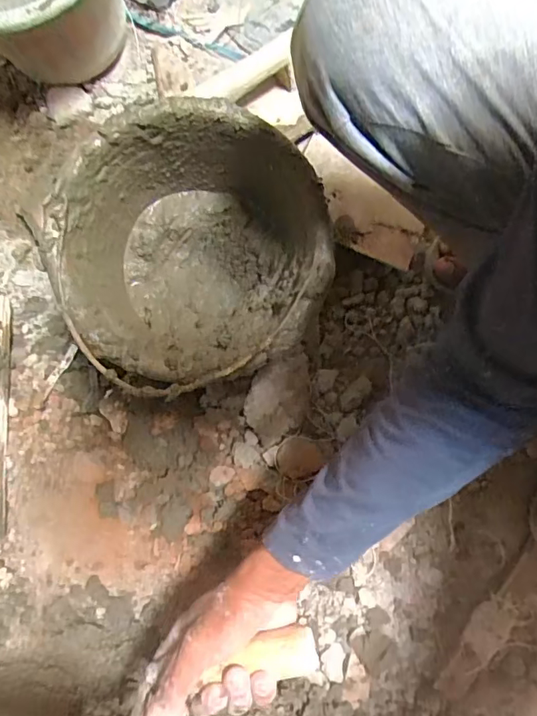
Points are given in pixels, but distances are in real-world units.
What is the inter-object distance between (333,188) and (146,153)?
22.1cm

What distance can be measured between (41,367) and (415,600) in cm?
48.2

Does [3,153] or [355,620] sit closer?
[355,620]

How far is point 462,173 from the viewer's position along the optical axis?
338 mm

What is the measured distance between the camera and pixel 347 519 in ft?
1.244

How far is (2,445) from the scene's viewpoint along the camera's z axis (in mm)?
521

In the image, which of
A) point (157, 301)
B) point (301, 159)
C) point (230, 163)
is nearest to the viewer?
point (301, 159)

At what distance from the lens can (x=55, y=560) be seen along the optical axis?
0.532m

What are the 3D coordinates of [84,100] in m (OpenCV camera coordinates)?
(-0.249, -0.349, 0.666)

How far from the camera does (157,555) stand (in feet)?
1.700

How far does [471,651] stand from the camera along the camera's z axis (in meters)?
0.489

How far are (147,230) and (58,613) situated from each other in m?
0.424

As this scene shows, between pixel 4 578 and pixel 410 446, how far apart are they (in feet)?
1.453

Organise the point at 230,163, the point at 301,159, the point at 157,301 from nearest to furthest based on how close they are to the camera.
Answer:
the point at 301,159 → the point at 230,163 → the point at 157,301

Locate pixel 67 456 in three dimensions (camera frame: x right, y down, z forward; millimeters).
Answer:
(-223, 109, 545)

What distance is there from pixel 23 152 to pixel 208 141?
0.334 meters

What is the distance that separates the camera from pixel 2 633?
51.7 centimetres

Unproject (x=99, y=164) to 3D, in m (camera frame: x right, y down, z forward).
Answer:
(-0.153, -0.175, 0.445)

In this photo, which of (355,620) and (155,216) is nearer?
(355,620)

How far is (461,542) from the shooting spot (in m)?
0.521

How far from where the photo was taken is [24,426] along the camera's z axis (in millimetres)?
548

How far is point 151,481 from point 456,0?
0.480 meters
